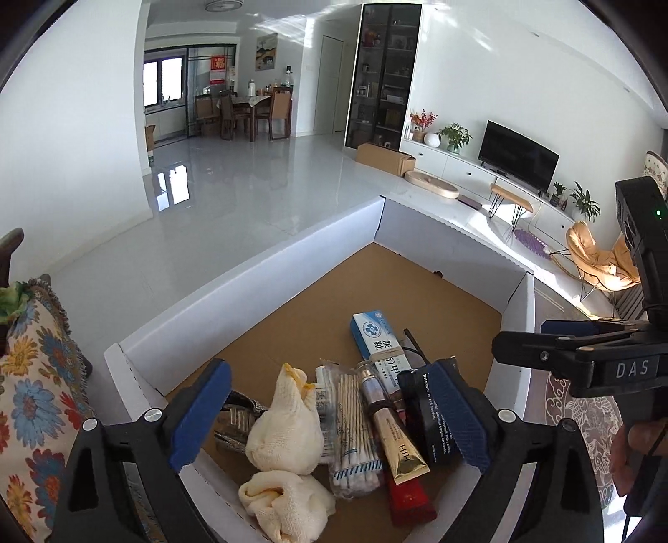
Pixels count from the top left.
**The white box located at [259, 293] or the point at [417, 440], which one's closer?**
point at [417, 440]

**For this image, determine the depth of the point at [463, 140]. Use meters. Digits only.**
2.246

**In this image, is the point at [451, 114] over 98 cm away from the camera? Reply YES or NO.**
YES.

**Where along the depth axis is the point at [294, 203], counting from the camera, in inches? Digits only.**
75.7

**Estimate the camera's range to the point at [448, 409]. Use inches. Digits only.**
3.1

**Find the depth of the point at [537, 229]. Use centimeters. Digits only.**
203.5

